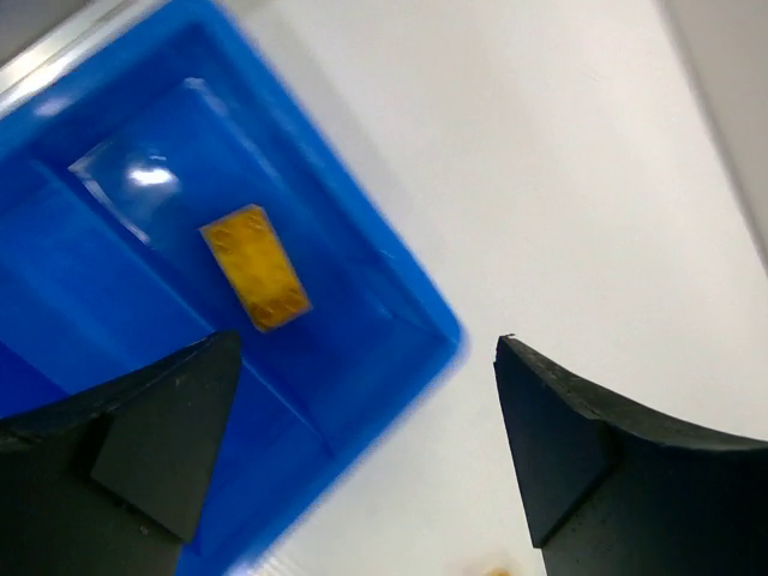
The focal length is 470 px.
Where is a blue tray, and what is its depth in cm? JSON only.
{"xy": [172, 131], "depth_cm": 25.0}
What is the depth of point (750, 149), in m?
0.398
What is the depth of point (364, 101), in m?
0.293
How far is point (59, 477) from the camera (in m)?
0.068
